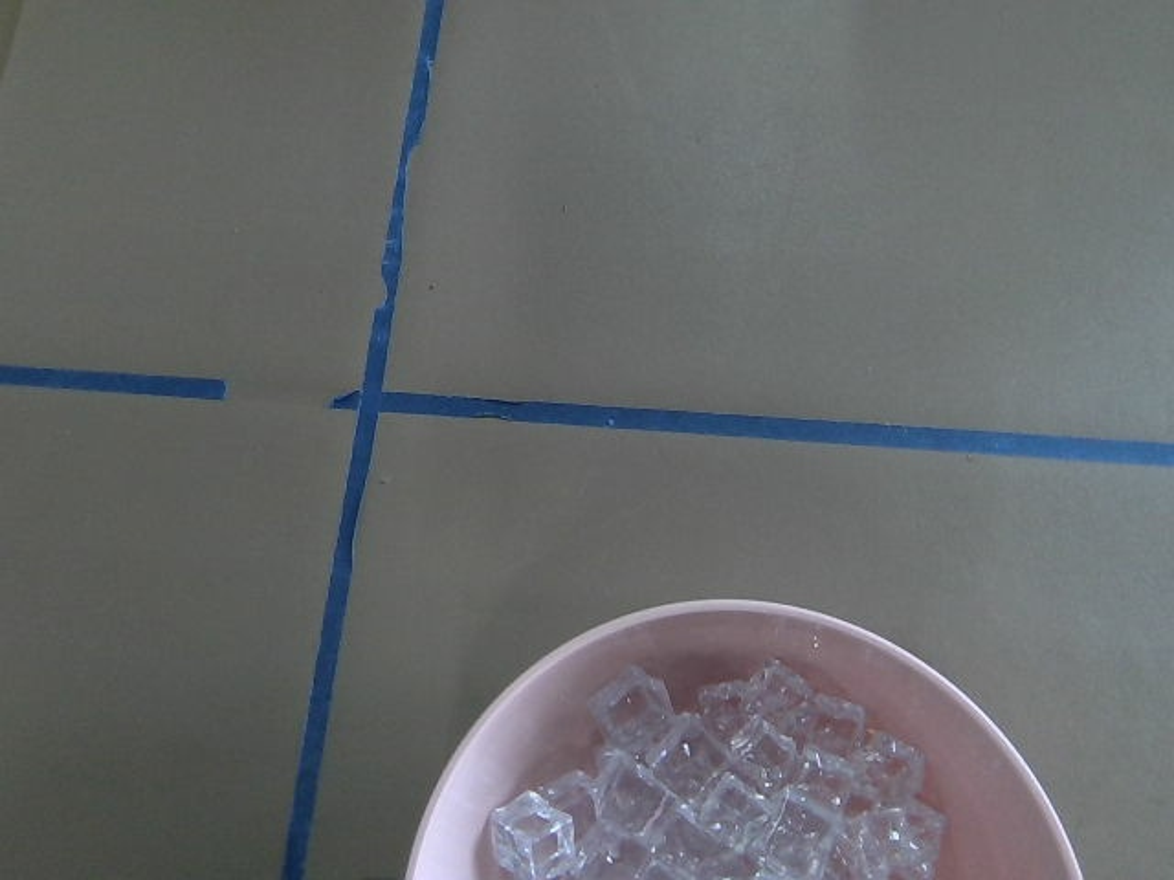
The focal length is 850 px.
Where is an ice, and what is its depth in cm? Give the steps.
Location: (532, 835)
Opposite edges: (492, 843), (572, 829)
Size in pixels = √((572 - 492)² + (843 - 829)²) = 81 px
Actual size ≈ 2.9 cm
Distance from the camera = focal length · actual size / size in pixels = 850 · 2.9 / 81 = 30.4 cm
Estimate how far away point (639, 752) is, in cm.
31.3
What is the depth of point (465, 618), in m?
0.37
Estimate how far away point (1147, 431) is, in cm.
35.7
